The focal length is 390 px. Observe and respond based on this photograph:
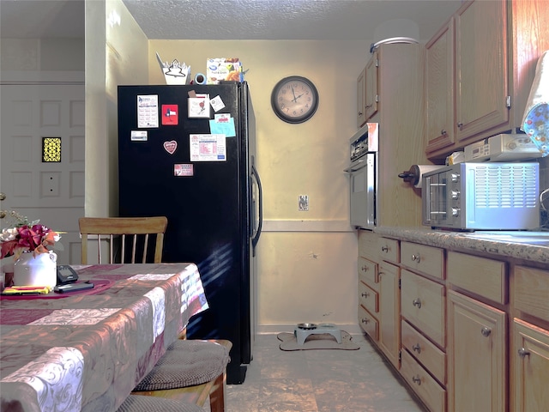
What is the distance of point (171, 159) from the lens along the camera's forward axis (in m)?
2.28

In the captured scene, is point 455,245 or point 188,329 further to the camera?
point 188,329

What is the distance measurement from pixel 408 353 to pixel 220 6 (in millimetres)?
2528

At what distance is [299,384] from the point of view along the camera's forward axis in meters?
2.23

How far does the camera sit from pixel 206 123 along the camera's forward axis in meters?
2.28

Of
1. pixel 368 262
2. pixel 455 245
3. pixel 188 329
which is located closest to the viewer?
pixel 455 245

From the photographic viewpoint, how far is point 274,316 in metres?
3.25

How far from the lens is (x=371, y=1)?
2684mm

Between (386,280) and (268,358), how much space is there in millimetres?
966

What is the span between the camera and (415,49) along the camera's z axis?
2.64 m

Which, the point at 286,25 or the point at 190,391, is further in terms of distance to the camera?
the point at 286,25

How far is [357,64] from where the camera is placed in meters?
3.30

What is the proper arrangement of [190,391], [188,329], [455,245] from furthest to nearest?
[188,329] → [455,245] → [190,391]

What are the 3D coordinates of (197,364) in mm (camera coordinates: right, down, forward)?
(-224, 461, 1138)

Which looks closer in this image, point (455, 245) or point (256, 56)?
point (455, 245)

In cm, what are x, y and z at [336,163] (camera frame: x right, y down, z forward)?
(52, -36, 330)

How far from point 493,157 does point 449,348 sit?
2.90 ft

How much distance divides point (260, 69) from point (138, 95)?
4.29 ft

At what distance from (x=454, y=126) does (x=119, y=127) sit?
1901 millimetres

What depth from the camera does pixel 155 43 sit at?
3314 millimetres

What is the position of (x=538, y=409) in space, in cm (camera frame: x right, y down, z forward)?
(68, 53, 101)

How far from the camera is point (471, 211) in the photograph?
5.60ft

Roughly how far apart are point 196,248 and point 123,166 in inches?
25.2
